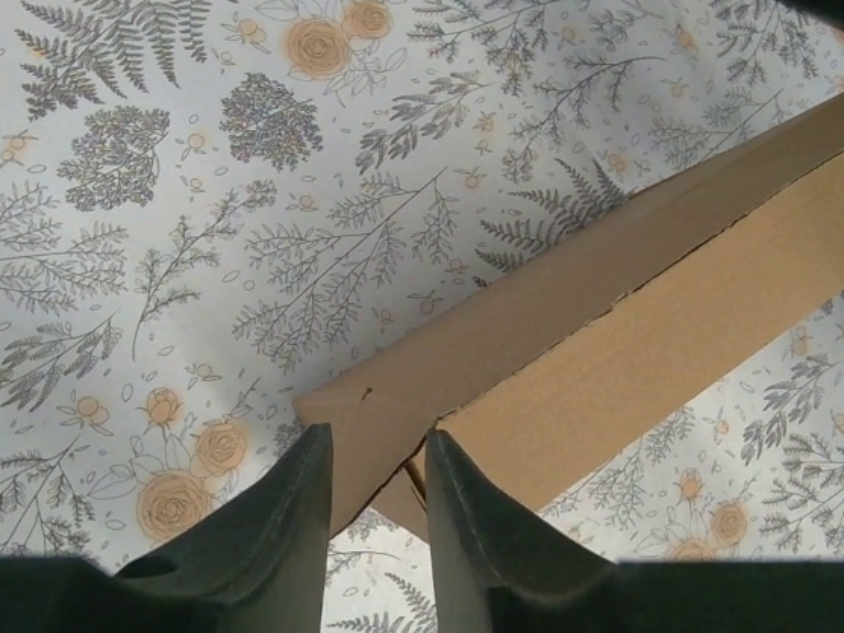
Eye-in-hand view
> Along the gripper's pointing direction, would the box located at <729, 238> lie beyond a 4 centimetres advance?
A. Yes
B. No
A
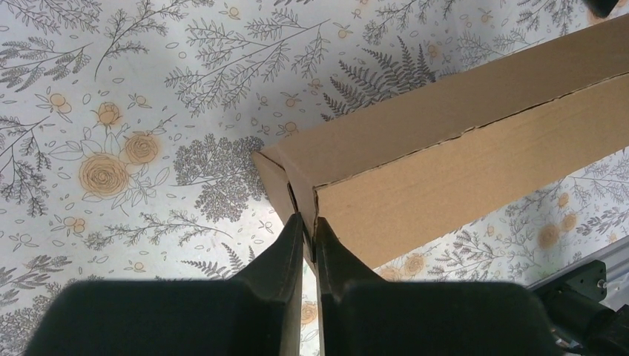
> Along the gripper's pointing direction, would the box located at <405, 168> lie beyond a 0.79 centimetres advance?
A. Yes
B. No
A
